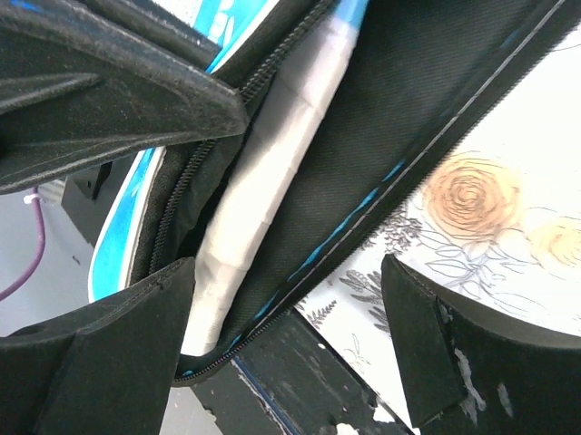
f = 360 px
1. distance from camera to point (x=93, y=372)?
approx. 74 millimeters
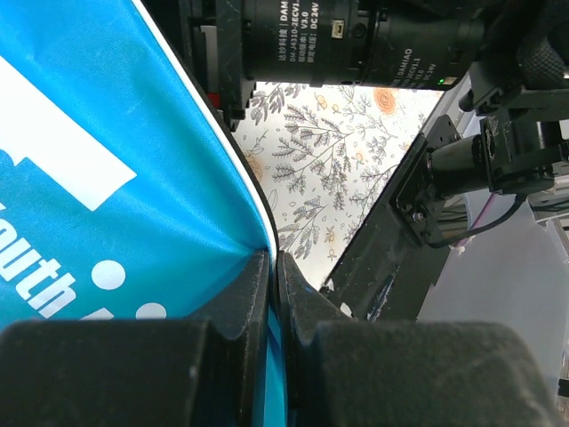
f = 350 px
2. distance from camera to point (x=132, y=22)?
approx. 135 millimeters
